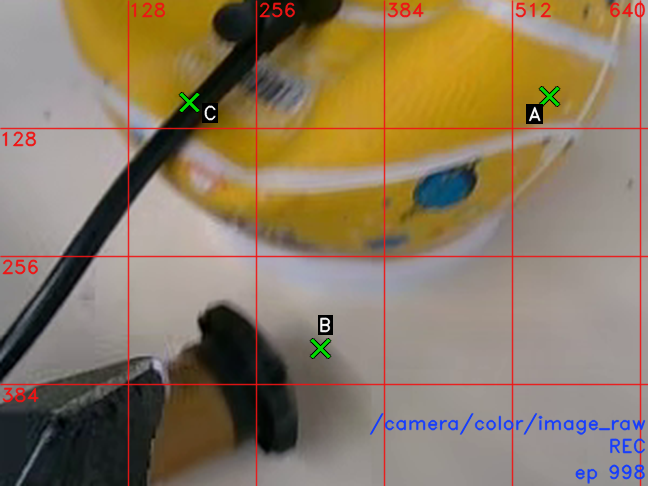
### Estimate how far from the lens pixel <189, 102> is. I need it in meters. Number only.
0.245

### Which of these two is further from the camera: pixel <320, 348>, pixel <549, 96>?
pixel <320, 348>

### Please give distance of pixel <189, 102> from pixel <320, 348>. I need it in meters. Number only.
0.086

